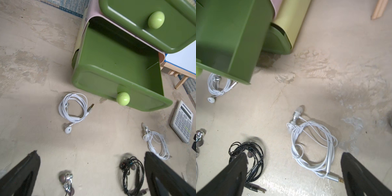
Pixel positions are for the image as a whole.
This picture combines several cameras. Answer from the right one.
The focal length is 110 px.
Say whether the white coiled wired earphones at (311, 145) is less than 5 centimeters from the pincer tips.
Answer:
No.
